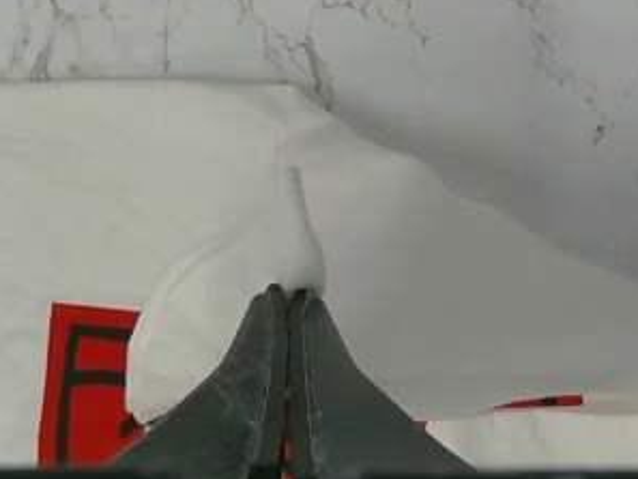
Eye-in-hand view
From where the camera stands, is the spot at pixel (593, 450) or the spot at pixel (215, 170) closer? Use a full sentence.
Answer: In the depth comparison of the spot at pixel (593, 450) and the spot at pixel (215, 170), the closer one is the spot at pixel (593, 450).
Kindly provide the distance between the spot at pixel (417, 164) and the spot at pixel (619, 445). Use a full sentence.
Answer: The real-world distance between the spot at pixel (417, 164) and the spot at pixel (619, 445) is approximately 14.3 cm.
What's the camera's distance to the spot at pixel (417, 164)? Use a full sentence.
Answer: The distance from the camera to the spot at pixel (417, 164) is 37.4 cm.
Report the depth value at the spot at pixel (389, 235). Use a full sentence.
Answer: The scene depth at the spot at pixel (389, 235) is 38.2 cm.
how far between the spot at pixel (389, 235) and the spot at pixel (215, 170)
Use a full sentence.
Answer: Going straight from the spot at pixel (389, 235) to the spot at pixel (215, 170) covers 8.8 cm.
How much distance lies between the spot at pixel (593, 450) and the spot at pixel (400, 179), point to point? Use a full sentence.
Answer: A straight line from the spot at pixel (593, 450) to the spot at pixel (400, 179) would be 13.9 cm long.
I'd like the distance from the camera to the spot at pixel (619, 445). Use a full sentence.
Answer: The spot at pixel (619, 445) sits 34.3 cm from the camera.
